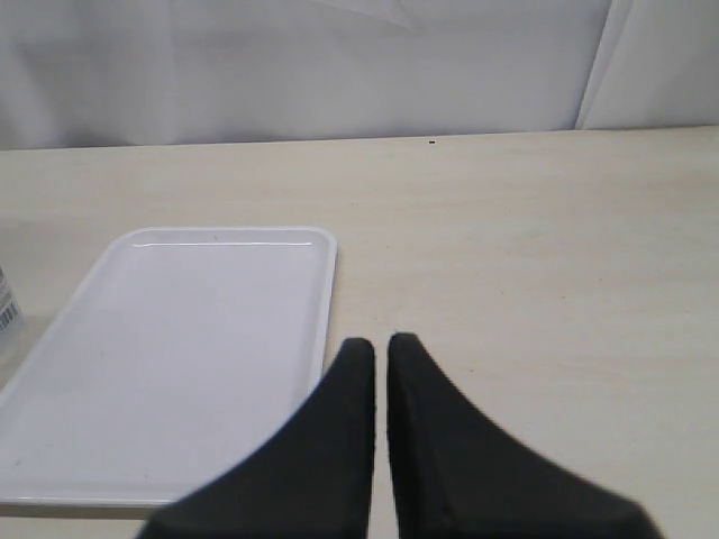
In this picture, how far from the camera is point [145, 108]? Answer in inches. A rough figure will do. Point [145, 108] sits about 26 in away.
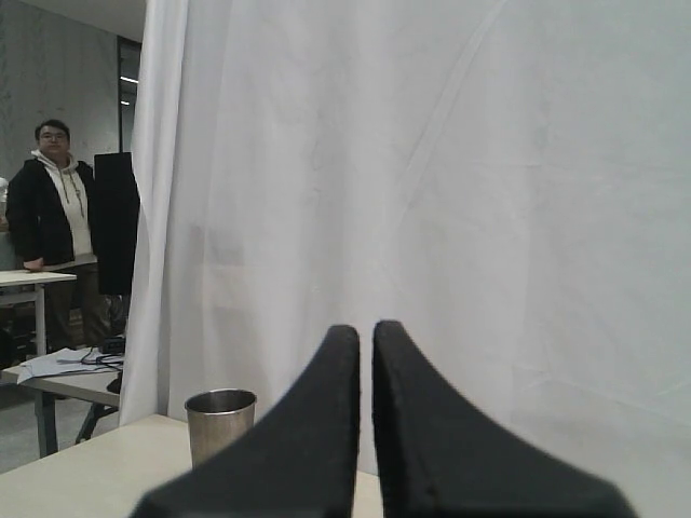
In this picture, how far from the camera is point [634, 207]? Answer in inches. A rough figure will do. Point [634, 207] sits about 23 in away.
